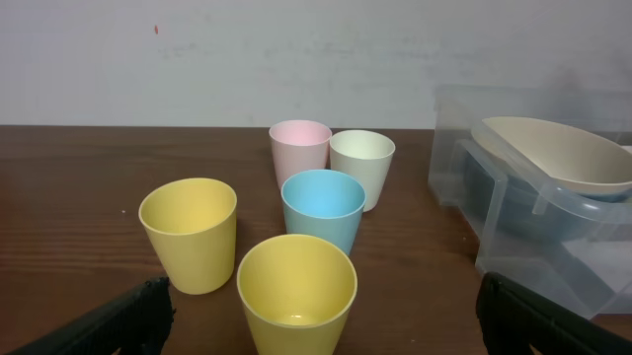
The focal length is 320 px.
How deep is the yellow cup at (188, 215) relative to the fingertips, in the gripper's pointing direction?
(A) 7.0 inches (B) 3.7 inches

A

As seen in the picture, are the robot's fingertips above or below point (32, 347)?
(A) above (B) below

A

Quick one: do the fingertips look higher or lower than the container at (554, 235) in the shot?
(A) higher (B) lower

B

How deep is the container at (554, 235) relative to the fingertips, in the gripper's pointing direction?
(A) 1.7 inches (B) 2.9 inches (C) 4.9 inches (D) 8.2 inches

C

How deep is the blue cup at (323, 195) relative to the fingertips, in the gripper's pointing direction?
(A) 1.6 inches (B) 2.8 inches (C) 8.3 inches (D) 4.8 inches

C

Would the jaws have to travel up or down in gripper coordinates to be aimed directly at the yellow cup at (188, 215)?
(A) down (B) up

A

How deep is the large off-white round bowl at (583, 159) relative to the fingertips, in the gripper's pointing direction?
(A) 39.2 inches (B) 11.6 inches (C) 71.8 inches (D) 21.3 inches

B

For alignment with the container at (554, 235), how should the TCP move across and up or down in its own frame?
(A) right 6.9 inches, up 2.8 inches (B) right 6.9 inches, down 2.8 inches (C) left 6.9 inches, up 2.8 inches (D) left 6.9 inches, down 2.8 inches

B

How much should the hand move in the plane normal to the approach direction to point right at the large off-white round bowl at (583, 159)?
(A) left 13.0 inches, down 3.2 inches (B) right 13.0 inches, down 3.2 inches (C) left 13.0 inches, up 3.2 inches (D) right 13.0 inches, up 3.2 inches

B

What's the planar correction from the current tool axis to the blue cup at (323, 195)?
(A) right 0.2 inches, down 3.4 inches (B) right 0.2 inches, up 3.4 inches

A

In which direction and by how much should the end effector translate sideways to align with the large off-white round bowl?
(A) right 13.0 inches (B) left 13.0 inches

A

